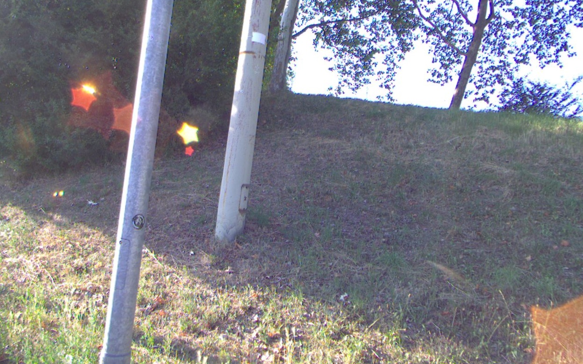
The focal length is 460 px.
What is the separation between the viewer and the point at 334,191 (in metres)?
7.42

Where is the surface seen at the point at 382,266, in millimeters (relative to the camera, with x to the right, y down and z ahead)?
(995, 903, 5133)

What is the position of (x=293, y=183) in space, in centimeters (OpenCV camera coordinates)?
(2, 3, 776)

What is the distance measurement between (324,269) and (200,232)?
5.73 ft

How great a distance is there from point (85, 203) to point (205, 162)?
2.68m

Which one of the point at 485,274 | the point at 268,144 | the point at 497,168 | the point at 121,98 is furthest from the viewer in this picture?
the point at 268,144

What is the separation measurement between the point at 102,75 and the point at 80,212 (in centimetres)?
333

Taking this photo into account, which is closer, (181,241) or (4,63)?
(181,241)

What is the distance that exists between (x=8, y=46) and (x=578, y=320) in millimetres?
9560

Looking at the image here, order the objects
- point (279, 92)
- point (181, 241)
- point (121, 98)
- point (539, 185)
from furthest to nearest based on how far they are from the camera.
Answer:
1. point (279, 92)
2. point (121, 98)
3. point (539, 185)
4. point (181, 241)

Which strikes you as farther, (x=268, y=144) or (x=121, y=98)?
(x=268, y=144)

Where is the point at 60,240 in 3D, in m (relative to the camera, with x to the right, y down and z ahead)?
(-2.98, 0.73, 5.73)

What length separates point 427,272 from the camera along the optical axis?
198 inches

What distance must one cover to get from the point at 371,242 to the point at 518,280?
1.67 meters

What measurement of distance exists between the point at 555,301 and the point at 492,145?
5.62m

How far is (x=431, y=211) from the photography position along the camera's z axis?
22.5 ft

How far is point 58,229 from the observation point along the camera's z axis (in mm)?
6188

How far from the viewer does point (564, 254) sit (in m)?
5.50

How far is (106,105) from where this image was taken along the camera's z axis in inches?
350

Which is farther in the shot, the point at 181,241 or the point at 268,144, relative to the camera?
the point at 268,144

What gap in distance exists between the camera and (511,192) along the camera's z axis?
7.47 meters

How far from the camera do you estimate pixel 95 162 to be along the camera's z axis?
8.96 meters

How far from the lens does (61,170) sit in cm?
849
